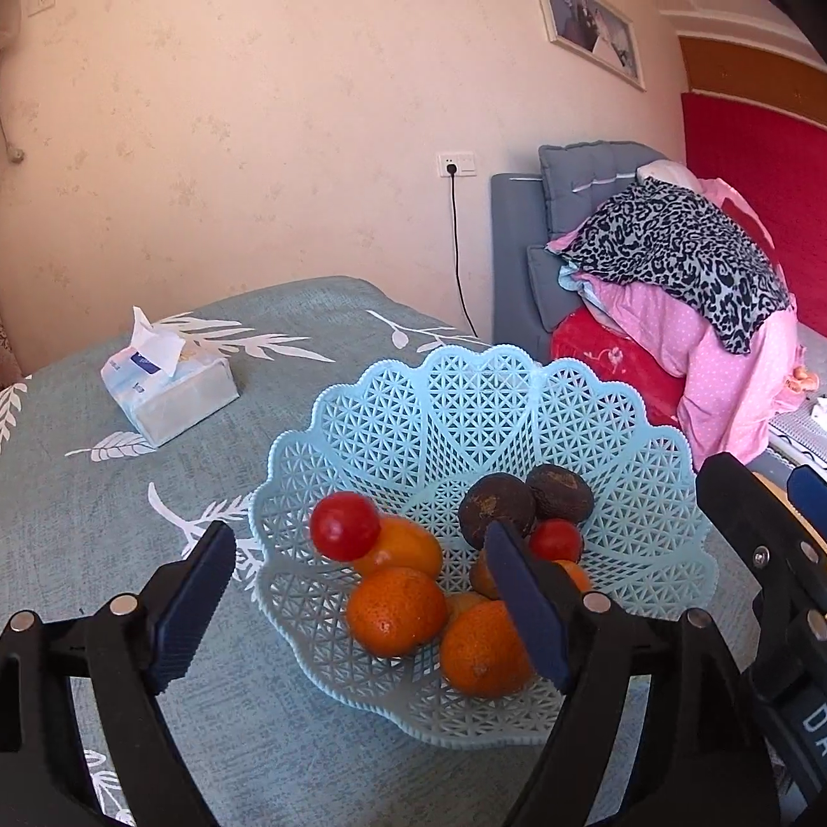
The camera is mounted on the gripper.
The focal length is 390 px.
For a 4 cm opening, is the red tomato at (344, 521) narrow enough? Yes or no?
yes
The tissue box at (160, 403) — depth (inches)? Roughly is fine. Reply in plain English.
The camera is separated from the tissue box at (160, 403) by 11 in.
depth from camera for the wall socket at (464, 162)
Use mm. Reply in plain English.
The wall socket at (464, 162) appears at a camera distance of 1161 mm.
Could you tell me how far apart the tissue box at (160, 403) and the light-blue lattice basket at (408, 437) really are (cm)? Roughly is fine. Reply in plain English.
As the crow flies, the tissue box at (160, 403) to the light-blue lattice basket at (408, 437) is 19 cm.
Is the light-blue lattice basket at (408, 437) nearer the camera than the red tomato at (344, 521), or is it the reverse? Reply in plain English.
Checking the light-blue lattice basket at (408, 437) against the red tomato at (344, 521), the one with less depth is the red tomato.
